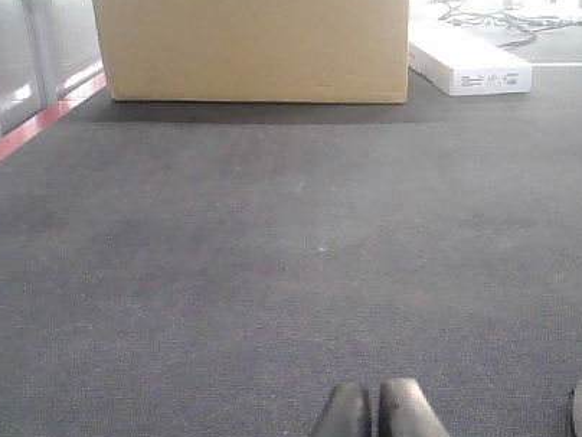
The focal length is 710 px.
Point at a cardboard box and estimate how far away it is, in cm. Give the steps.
Location: (278, 19)
Edge pixels: (97, 19), (406, 19)
Apparent size = 406 − 97 = 309 px
Physical size ≈ 45.1 cm
Distance = focal length × physical size / apparent size = 710 × 45.1 / 309 = 103.6 cm
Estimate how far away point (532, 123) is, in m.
1.004
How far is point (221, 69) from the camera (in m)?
1.082
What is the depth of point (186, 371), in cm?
43.9
